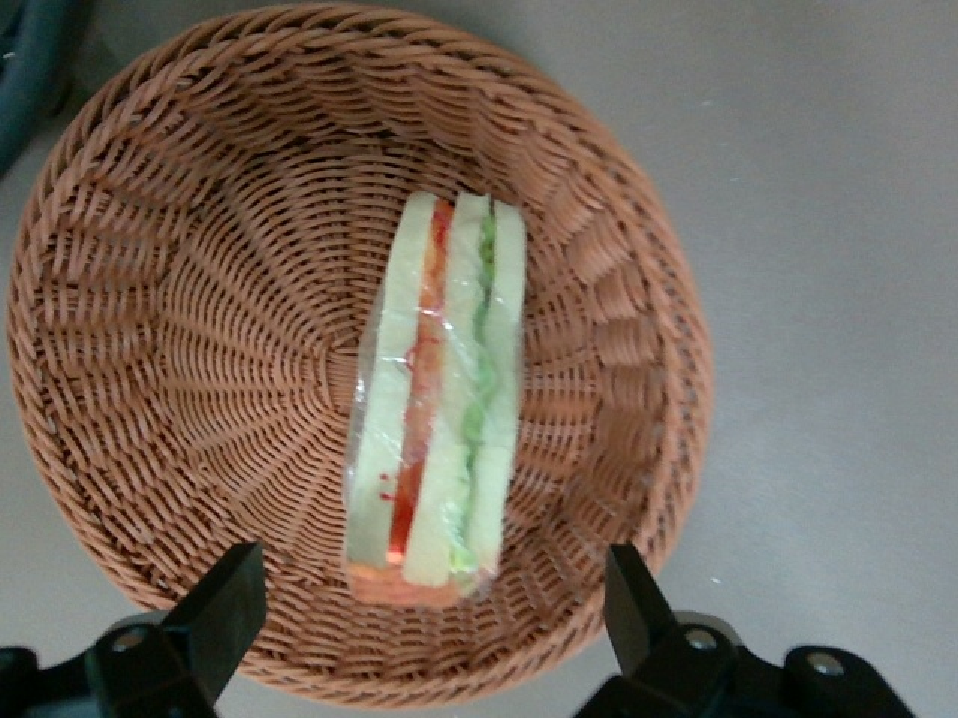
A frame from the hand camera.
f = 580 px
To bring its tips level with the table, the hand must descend 12.4cm.
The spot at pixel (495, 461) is 10.4cm above the table.
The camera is 26.7cm above the table.
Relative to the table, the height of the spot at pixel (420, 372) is 9.3cm.
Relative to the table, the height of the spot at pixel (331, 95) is 3.0cm.
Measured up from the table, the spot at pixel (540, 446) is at 1.6cm.
